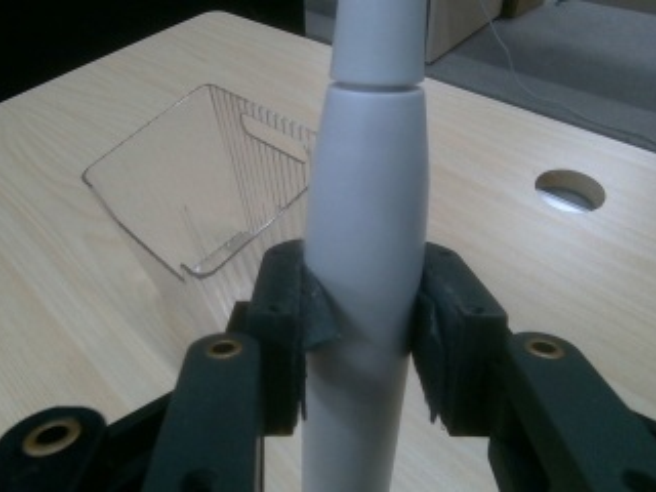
depth reading for the handle at [367, 269] = 84mm
depth reading for the spot at pixel [431, 339] = 84mm
depth reading for the spot at pixel [552, 146] = 387mm
depth reading for the spot at pixel [452, 341] = 76mm
depth reading for the spot at pixel [581, 121] = 1422mm
depth reading for the spot at pixel [577, 236] = 319mm
the spot at pixel [605, 316] distance from viewpoint = 276mm
the spot at pixel [314, 472] depth estimate = 116mm
